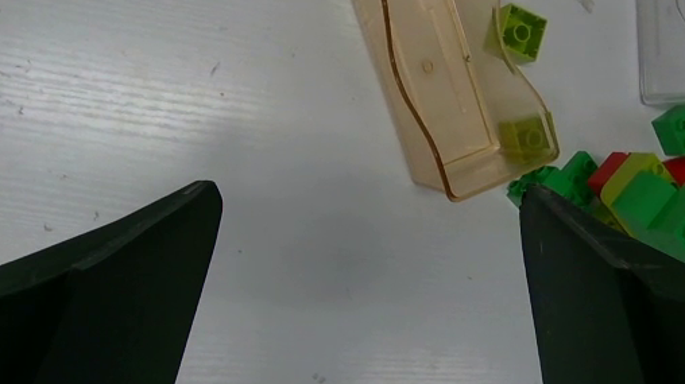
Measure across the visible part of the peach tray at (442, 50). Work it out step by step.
True span ≈ 8.6 cm
Edges: (378, 79), (503, 39)
Span in pixels = √((503 − 378)² + (79 − 39)²) = 131 px
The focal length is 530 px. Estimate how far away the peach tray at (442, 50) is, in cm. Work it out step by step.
Distance from the camera = focal length × true span / span in pixels = 530 × 8.6 / 131 = 34.8 cm
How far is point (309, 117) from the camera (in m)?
0.346
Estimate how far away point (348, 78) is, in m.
0.354
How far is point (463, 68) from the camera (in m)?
0.378
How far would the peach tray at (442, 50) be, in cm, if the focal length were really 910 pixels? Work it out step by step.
Distance from the camera = focal length × true span / span in pixels = 910 × 8.6 / 131 = 59.7 cm
